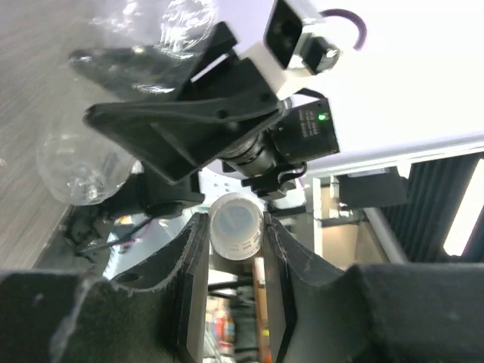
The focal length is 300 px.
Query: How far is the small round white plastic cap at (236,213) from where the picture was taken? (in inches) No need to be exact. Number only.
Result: 6
